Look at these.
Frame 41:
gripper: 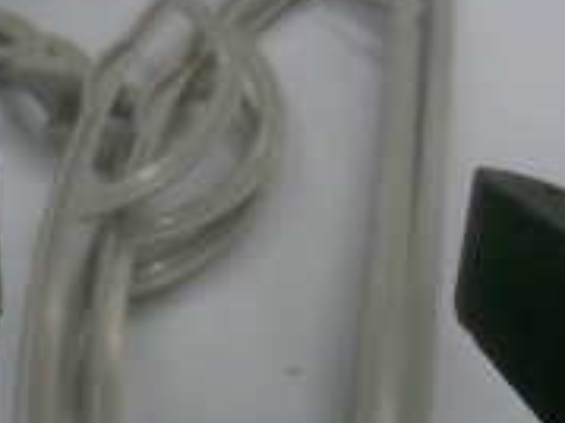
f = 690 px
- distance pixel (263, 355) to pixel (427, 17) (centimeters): 17.1
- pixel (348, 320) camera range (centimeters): 22.8
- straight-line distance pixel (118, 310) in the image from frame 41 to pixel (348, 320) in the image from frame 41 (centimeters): 7.4
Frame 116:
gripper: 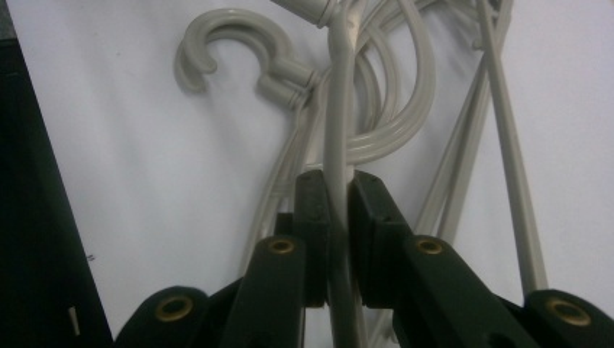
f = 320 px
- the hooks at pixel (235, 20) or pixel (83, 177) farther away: hooks at pixel (235, 20)
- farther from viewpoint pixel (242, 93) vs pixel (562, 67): pixel (562, 67)
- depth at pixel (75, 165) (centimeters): 16.7
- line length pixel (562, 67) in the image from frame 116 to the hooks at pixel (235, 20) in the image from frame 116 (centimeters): 28.0
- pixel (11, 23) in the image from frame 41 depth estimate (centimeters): 24.8
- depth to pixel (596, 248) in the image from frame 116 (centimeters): 22.7
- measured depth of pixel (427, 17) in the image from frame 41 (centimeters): 30.4
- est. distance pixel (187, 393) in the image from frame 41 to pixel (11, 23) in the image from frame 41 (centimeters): 15.4
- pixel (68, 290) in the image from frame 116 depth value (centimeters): 17.5
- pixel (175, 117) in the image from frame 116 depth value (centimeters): 18.6
